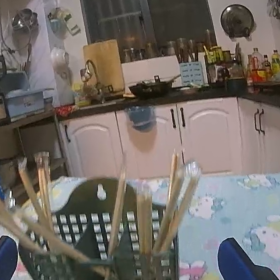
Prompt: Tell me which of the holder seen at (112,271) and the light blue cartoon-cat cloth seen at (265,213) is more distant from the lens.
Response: Looking at the holder seen at (112,271) and the light blue cartoon-cat cloth seen at (265,213), the one further back is the light blue cartoon-cat cloth.

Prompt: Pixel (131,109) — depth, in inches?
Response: In camera coordinates, pixel (131,109) has a depth of 65.7 inches.

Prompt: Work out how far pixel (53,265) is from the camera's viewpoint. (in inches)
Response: The range from the camera to pixel (53,265) is 9.6 inches.

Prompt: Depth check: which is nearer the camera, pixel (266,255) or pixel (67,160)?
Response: Of pixel (266,255) and pixel (67,160), the shallower in depth is pixel (266,255).

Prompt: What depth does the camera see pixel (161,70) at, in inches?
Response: The depth of pixel (161,70) is 84.6 inches.

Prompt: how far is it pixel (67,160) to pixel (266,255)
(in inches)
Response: distance from pixel (67,160) to pixel (266,255) is roughly 64.8 inches

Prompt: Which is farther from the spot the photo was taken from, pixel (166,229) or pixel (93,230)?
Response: Of pixel (166,229) and pixel (93,230), the camera is farther from pixel (93,230).

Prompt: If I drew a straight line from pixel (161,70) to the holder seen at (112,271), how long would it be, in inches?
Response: The vector from pixel (161,70) to the holder seen at (112,271) has a length of 81.3 inches.

